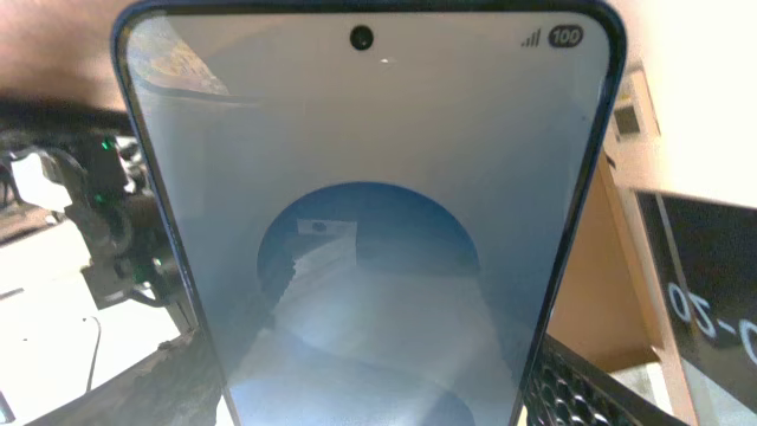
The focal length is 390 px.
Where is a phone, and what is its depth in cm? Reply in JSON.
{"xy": [371, 131], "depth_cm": 6.3}
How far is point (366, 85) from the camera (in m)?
0.061
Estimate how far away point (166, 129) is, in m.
0.063
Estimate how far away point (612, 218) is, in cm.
89.8
